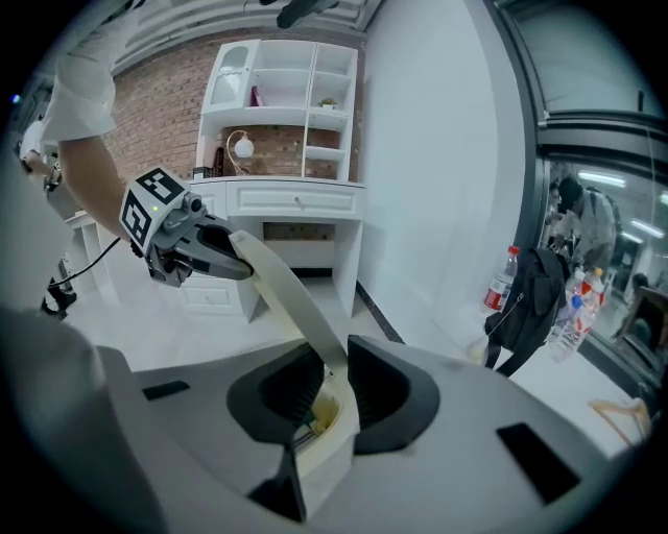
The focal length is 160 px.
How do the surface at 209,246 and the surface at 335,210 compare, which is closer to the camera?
the surface at 209,246
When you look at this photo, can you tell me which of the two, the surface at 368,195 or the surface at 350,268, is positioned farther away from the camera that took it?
the surface at 368,195
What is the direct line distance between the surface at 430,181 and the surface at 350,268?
about 57.8 cm
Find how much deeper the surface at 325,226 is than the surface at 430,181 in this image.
about 83.8 cm
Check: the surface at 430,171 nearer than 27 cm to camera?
no
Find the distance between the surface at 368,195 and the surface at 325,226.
about 47.7 cm
